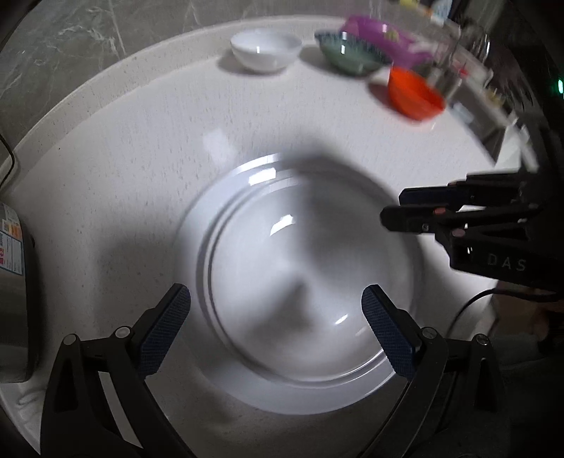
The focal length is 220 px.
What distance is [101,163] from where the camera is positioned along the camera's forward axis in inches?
8.11

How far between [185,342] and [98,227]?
0.159 m

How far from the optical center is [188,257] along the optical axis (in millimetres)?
179

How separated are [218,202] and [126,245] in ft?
0.343

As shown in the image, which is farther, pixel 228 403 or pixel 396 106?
pixel 396 106

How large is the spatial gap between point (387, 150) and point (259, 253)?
225 millimetres

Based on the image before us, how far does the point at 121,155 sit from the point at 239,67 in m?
0.260

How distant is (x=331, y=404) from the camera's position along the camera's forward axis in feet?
0.430

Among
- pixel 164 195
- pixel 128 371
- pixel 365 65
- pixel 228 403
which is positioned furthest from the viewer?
pixel 365 65

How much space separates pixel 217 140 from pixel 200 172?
0.050m

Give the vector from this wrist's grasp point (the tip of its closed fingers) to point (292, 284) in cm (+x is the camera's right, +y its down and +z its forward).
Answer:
(1.0, 0.8, 4.6)

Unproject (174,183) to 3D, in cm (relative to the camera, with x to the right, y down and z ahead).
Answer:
(-11.2, -5.3, 20.5)

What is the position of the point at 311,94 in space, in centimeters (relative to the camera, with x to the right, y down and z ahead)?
(5.0, -21.8, 28.9)

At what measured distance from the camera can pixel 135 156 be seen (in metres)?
0.214

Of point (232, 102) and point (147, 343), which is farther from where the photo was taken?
point (232, 102)

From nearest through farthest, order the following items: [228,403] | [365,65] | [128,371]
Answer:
[128,371] → [228,403] → [365,65]

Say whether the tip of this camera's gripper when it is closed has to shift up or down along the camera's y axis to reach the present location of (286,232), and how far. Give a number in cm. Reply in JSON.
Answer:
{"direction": "up", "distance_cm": 3.5}

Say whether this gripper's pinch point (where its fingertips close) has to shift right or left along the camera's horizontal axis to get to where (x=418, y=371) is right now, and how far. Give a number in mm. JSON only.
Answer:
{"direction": "right", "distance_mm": 44}

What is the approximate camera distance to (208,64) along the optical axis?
1.005ft

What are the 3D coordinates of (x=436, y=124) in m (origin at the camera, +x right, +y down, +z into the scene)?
(0.329, -0.228, 0.321)

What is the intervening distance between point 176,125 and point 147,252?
6.83 inches

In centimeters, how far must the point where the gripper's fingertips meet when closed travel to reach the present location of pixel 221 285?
6.3

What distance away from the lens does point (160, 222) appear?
0.188 meters

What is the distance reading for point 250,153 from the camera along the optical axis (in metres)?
0.229

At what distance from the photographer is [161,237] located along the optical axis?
0.598ft

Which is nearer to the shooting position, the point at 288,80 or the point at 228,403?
the point at 228,403

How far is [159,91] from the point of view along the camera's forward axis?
26.0cm
